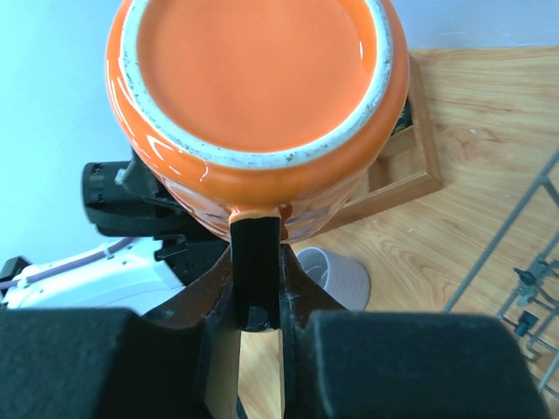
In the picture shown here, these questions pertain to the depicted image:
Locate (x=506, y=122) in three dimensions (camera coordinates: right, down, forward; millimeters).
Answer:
(298, -110, 437)

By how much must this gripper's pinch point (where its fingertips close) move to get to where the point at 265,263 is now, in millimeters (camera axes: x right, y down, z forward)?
(3, -4, -52)

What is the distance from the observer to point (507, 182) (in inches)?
16.03

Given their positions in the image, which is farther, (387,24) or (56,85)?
(56,85)

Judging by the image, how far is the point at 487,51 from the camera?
0.499 meters

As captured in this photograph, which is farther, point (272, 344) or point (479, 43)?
point (272, 344)

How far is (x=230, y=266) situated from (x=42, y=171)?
0.733 meters

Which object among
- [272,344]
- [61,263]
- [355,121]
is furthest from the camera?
[272,344]

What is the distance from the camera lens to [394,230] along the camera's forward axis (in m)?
0.502

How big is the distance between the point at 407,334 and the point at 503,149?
486 millimetres

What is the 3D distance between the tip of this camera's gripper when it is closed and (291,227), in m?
0.039

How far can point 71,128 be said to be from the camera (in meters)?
0.674

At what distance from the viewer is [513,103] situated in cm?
43.9

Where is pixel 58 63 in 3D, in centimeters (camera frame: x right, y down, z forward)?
(-40.9, -26.9, 62.8)

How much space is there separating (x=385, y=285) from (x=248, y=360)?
1.027 ft

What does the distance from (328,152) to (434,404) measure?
0.060 m

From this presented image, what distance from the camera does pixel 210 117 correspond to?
0.267ft

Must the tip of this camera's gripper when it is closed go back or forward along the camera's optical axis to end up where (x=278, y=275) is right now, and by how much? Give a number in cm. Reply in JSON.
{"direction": "back", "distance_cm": 4.8}

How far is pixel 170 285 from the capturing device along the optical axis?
0.352 meters

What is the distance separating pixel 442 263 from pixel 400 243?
0.069 metres

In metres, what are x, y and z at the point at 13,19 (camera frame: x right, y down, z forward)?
(-0.452, -0.322, 0.579)

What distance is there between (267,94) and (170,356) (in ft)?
0.200

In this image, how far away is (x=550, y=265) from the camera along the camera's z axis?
278mm

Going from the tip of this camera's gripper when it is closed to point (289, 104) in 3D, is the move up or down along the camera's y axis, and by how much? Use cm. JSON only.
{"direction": "up", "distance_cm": 4.4}

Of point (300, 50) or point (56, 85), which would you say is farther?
point (56, 85)

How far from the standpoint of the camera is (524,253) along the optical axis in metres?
0.364

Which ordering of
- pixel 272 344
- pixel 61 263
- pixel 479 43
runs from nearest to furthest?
pixel 61 263 → pixel 479 43 → pixel 272 344
